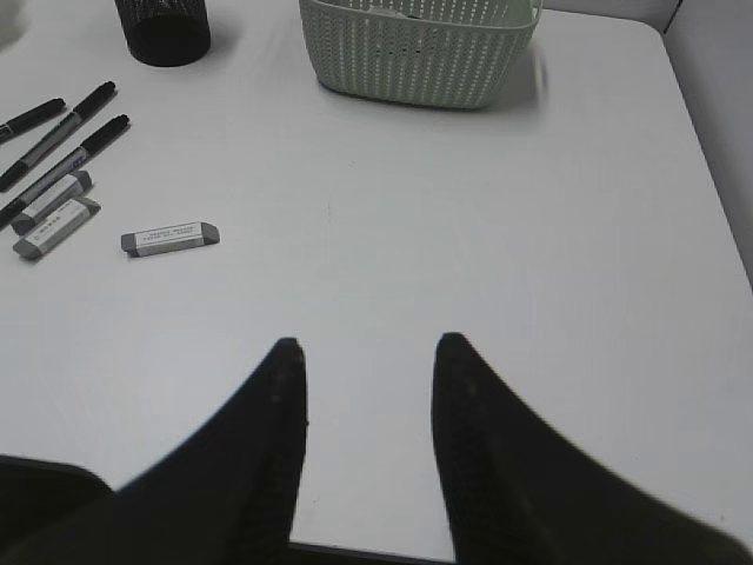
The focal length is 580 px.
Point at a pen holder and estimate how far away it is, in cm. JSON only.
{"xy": [164, 28], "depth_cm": 49.3}
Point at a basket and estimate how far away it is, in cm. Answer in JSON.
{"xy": [418, 46], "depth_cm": 44.9}
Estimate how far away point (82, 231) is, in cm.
39.4
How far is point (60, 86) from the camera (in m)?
0.484
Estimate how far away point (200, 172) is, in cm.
43.6
